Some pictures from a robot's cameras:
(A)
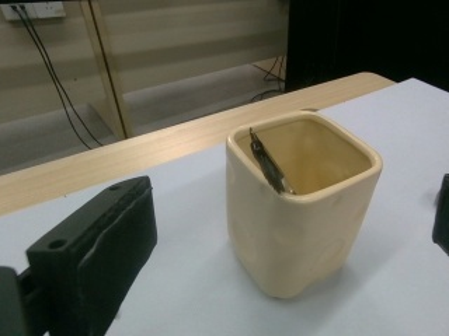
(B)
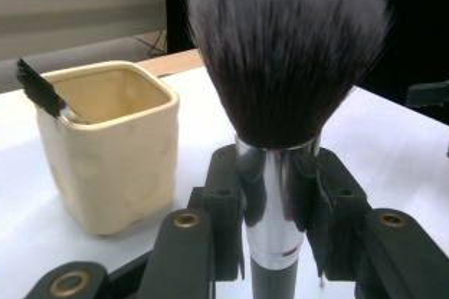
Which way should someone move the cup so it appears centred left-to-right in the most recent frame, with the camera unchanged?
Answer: Right
